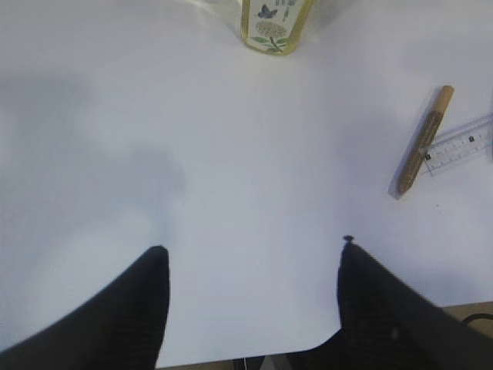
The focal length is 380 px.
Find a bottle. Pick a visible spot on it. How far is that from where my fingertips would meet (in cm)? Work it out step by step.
Where the fingertips would meet: pixel (253, 272), depth ≈ 12.0 cm
Bottle: pixel (276, 27), depth ≈ 34.1 cm
Ahead = object depth − fingertip depth = 34.1 − 12.0 = 22.1 cm
Right of the fingertips ≈ 2.5 cm
Down from the fingertips ≈ -16.2 cm
Total distance = √(ahead² + right² + down²) = √(22.1² + 2.5² + (-16.2)²) = 27.5 cm
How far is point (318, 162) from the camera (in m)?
0.380
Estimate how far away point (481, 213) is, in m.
0.383
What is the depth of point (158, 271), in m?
0.105
